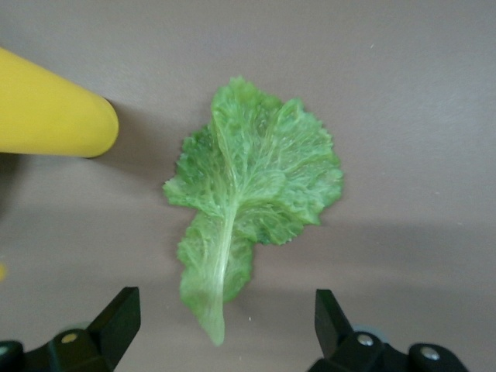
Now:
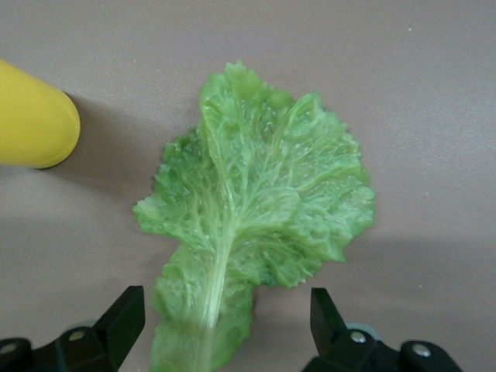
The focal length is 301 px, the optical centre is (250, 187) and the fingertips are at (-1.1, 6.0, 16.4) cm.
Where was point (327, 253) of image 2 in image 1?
[306, 218]
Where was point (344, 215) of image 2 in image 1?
[319, 190]
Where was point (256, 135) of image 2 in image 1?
[253, 130]
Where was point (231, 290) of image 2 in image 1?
[236, 245]
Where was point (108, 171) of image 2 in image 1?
[140, 159]
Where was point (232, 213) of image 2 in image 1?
[236, 189]
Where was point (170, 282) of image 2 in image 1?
[192, 240]
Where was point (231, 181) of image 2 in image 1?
[235, 166]
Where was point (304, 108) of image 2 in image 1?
[289, 110]
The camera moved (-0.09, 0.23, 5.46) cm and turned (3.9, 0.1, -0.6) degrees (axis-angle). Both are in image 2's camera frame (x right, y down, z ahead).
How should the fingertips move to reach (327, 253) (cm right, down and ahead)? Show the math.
Match in image 1: (306, 218)
Lens distortion: small
With the camera's turn undone = (306, 218) rotated by (-3.9, -0.1, 0.6) degrees = (306, 239)
Shift in x = 306 - 327 = -21 px
Pixels from centre = 306 - 250 = 56 px
Depth = (focal length * move right - pixels from centre * move ahead) / shift = (301 * (-0.09) - 56 * 5.46) / (-21) = (-27.09 - 305.76) / (-21) = -332.85 / (-21) = 15.9 cm
Right of the camera = (x - centre x) * depth / focal length = (327 - 250) * 15.9 / 301 = 4.1 cm
Down from the camera = (y - centre y) * depth / focal length = (253 - 187) * 15.9 / 301 = 3.5 cm
From the fingertips = (right, down, depth) - fingertips = (4.1, 3.5, 15.9) - (-1.1, 6.0, 16.4) = (5.2, -2.5, -0.5) cm
Would the fingertips close on that exact spot? no
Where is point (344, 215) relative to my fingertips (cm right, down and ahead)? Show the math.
Match in image 1: (319, 190)
Lens distortion: small
With the camera's turn undone = (319, 190) rotated by (-3.9, -0.1, 0.6) degrees = (319, 211)
Shift in x = 319 - 344 = -25 px
Pixels from centre = 319 - 250 = 69 px
Depth = (focal length * move right - pixels from centre * move ahead) / shift = (301 * (-0.09) - 69 * 5.46) / (-25) = (-27.09 - 376.74) / (-25) = -403.83 / (-25) = 16.2 cm
Right of the camera = (x - centre x) * depth / focal length = (344 - 250) * 16.2 / 301 = 5.1 cm
Down from the camera = (y - centre y) * depth / focal length = (215 - 187) * 16.2 / 301 = 1.5 cm
From the fingertips = (right, down, depth) - fingertips = (5.1, 1.5, 16.2) - (-1.1, 6.0, 16.4) = (6.2, -4.5, -0.2) cm
Would the fingertips close on that exact spot? no
